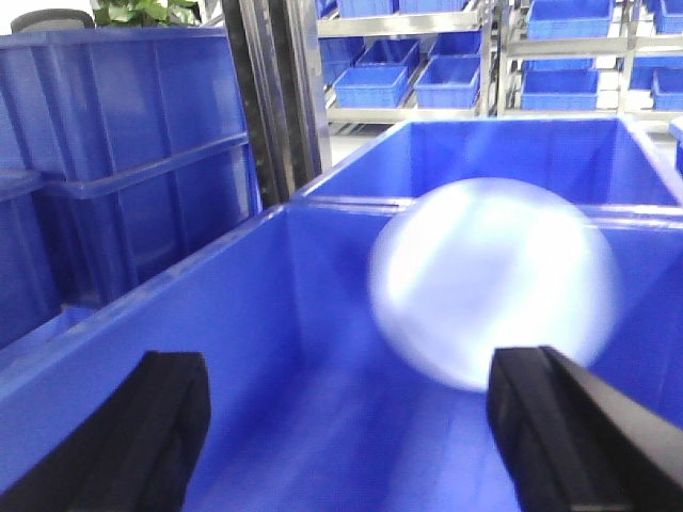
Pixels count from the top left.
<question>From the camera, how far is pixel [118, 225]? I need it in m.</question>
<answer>0.612 m or so.</answer>
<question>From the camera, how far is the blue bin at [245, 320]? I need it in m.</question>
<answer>0.439 m or so.</answer>
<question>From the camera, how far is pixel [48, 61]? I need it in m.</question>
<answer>0.543 m or so.</answer>
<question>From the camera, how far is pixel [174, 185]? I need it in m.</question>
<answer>0.698 m or so.</answer>
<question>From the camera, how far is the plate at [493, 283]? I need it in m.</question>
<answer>0.450 m or so.</answer>
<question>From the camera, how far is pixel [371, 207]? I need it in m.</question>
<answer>0.493 m or so.</answer>
